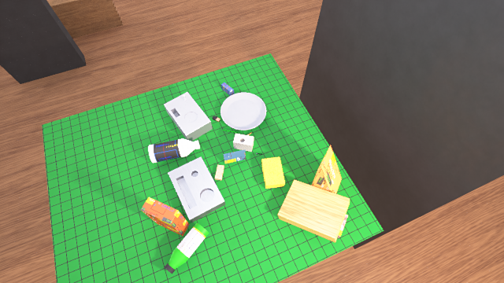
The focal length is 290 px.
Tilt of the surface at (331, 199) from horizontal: 16 deg
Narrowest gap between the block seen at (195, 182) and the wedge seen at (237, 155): 0.06 metres
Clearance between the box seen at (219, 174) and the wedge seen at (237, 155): 0.01 metres
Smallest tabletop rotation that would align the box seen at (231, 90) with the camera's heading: 46 deg
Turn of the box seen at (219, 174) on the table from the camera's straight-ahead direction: 7 deg
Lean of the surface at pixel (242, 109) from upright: 90 deg
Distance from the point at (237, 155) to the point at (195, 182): 0.16 metres
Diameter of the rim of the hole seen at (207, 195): 0.05 metres
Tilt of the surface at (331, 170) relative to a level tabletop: 64 deg
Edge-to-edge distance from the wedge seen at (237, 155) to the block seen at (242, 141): 0.01 metres
